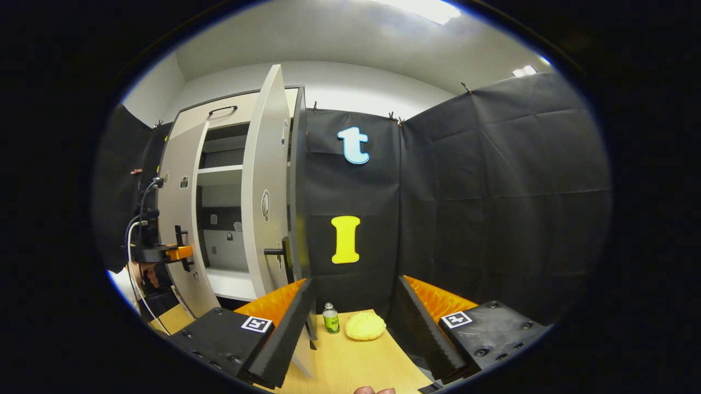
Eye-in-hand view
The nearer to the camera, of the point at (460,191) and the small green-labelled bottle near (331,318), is the small green-labelled bottle near (331,318).
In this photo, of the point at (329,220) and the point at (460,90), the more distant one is the point at (460,90).
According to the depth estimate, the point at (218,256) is 57.2 centimetres from the camera.
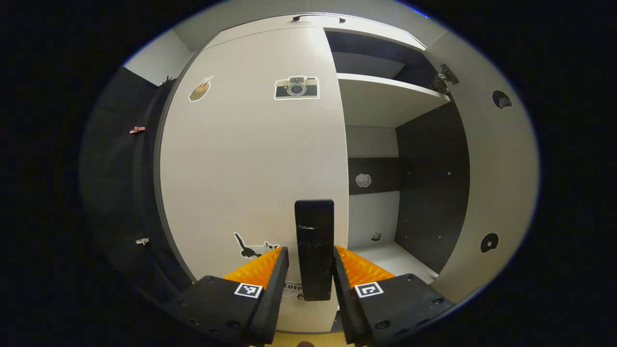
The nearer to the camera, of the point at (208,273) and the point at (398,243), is the point at (208,273).
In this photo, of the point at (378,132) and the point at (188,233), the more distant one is the point at (378,132).
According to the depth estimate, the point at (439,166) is 25.2 centimetres from the camera.
